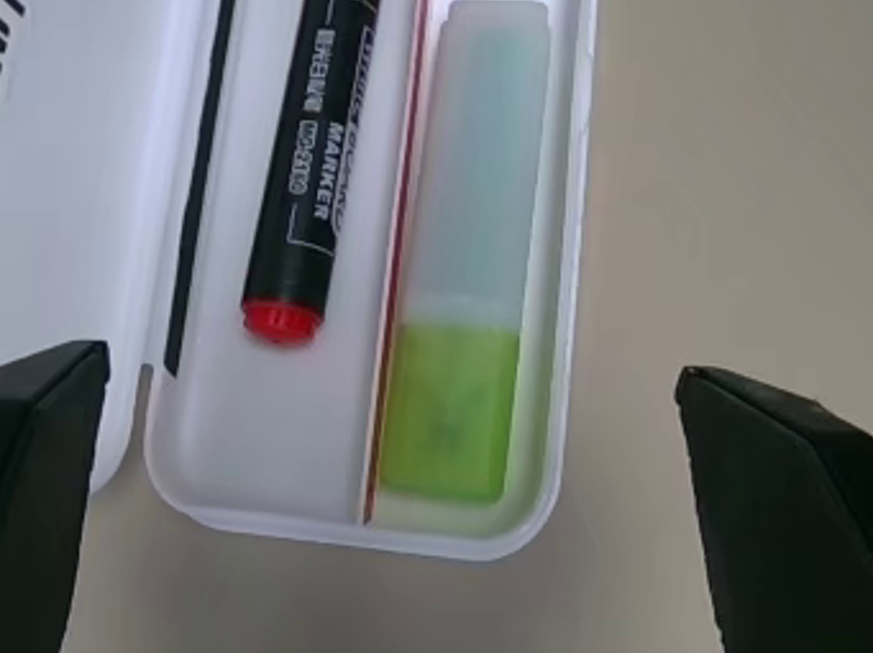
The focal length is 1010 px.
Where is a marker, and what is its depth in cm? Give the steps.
Position in the image: (305, 195)
Edge pixels: (288, 83), (361, 98)
Span in pixels = sqrt((361 - 288)^2 + (98 - 83)^2) = 75 px
True span: about 1.7 cm
Distance from the camera = focal length * true span / span in pixels = 1010 * 1.7 / 75 = 22.9 cm
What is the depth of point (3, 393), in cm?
10.3
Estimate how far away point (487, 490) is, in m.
0.20
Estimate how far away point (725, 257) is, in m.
0.21
